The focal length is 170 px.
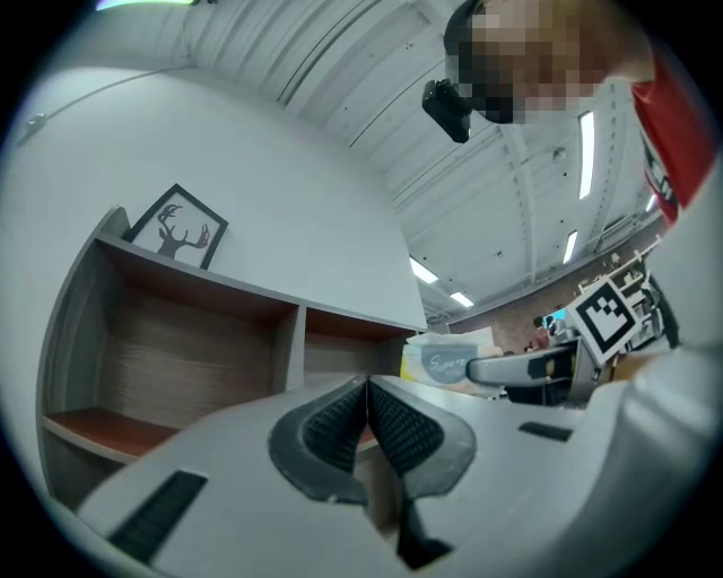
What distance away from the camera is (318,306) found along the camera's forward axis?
27.9 centimetres

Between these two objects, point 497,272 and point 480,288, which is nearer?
point 497,272

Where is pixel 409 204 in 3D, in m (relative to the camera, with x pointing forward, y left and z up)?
(2.049, -0.608, 1.096)

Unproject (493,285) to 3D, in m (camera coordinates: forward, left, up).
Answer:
(4.107, -3.653, 0.105)

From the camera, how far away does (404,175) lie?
1696mm

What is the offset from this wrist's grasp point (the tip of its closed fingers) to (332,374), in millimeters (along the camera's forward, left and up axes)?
(278, 81, -156)

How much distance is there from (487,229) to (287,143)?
118.92 inches

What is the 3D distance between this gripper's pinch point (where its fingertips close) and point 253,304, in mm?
225

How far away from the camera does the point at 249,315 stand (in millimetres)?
277

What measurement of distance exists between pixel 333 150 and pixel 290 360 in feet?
4.850

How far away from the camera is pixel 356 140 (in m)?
1.353

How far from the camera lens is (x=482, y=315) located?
5048mm

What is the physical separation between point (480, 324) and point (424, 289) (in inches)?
114.50

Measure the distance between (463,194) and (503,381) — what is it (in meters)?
2.470

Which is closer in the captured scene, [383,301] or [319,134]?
[383,301]

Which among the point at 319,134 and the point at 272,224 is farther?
the point at 319,134

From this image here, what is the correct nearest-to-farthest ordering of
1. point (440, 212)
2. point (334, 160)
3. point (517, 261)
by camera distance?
1. point (334, 160)
2. point (440, 212)
3. point (517, 261)

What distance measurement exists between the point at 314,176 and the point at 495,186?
237.2 cm

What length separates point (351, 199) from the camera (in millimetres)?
889

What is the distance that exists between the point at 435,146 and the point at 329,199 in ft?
5.041

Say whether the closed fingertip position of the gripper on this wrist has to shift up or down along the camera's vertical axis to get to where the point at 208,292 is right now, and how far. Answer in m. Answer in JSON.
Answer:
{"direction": "up", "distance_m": 0.047}

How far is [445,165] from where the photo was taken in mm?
1564

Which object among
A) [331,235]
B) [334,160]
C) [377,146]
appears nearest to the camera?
[331,235]

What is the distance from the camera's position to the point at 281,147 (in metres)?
0.675

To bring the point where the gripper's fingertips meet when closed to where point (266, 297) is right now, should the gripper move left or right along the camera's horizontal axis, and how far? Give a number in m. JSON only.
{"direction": "left", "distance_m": 0.149}

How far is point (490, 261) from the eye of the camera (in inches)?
124.68

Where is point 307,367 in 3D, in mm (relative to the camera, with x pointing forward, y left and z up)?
(354, 124, -178)
